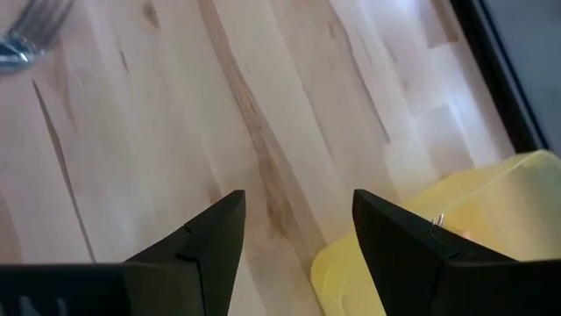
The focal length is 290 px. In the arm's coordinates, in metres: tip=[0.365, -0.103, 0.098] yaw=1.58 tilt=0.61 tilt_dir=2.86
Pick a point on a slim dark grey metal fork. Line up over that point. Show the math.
Slim dark grey metal fork: at (26, 42)
Going straight down, the gripper lands at: (266, 213)
Error right in the picture ~ -0.163 m
Error up in the picture ~ 0.109 m
Picture right, in the arm's axes = (cos(yaw), sin(yaw)) = (cos(1.58), sin(1.58)) = (-0.009, 1.000)
Picture up, in the arm's axes = (-sin(yaw), cos(yaw)) = (-1.000, -0.009)
Move = error right * picture right + error up * picture up = -0.163 * (-0.009, 1.000) + 0.109 * (-1.000, -0.009) = (-0.108, -0.164) m
Goal = tip + move = (0.365, -0.103) + (-0.108, -0.164) = (0.257, -0.267) m
Length of the move = sqrt((-0.108)**2 + (-0.164)**2) = 0.196 m
Lined up before the move (within 0.02 m)? 0.196 >= 0.02, so no
